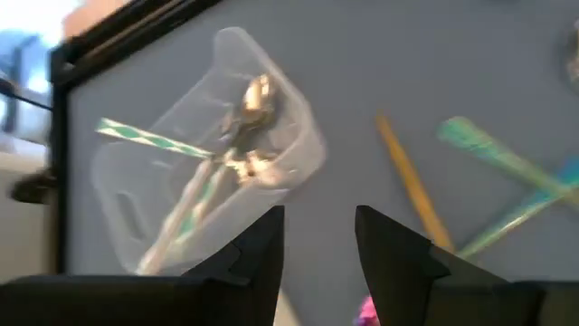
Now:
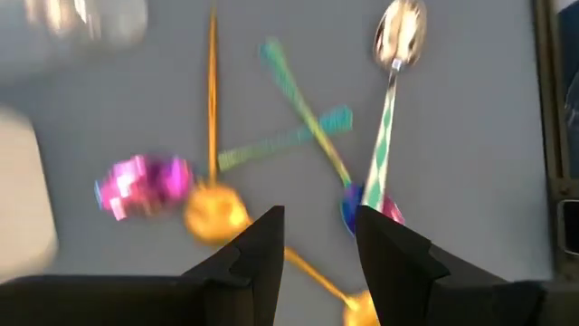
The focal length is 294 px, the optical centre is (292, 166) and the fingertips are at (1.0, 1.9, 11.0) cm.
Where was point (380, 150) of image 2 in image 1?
out of view
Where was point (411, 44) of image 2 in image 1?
out of view
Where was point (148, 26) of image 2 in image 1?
[327, 153]
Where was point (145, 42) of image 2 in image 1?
[330, 166]
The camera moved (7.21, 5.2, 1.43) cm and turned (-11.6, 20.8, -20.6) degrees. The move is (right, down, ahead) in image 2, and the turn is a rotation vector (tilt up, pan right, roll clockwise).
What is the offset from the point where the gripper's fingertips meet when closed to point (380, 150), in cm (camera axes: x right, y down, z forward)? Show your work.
In image 1: out of view, so can't triangulate
Estimated depth ≈ 23.0 cm
Right of the camera = (x - centre x) · depth / focal length = (380 - 292) · 23.0 / 294 = 6.9 cm
Down from the camera = (y - centre y) · depth / focal length = (150 - 166) · 23.0 / 294 = -1.3 cm
From the fingertips = (right, down, depth) - fingertips = (6.9, -1.3, 23.0) - (1.0, 1.9, 11.0) = (5.9, -3.2, 12.0) cm
Between the fingers? no
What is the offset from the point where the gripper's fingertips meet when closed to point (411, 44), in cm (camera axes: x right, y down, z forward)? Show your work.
In image 1: out of view, so can't triangulate
Estimated depth ≈ 24.4 cm
Right of the camera = (x - centre x) · depth / focal length = (411 - 292) · 24.4 / 294 = 9.9 cm
Down from the camera = (y - centre y) · depth / focal length = (44 - 166) · 24.4 / 294 = -10.1 cm
From the fingertips = (right, down, depth) - fingertips = (9.9, -10.1, 24.4) - (1.0, 1.9, 11.0) = (8.9, -12.0, 13.4) cm
Between the fingers? no
